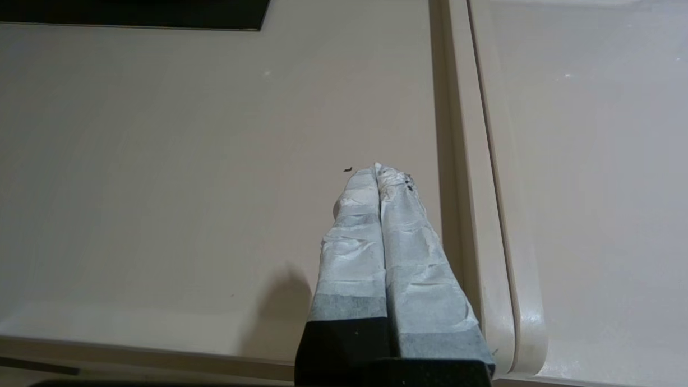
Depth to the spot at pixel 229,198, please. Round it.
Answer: Looks like 24 cm.
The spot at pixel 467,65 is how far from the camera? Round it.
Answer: The depth is 27 cm.
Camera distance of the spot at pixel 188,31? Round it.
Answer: It's 33 cm away.
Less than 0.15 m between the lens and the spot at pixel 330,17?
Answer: No.
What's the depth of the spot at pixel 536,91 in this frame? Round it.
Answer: About 28 cm.
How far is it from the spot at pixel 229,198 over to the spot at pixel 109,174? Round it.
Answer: 9 cm
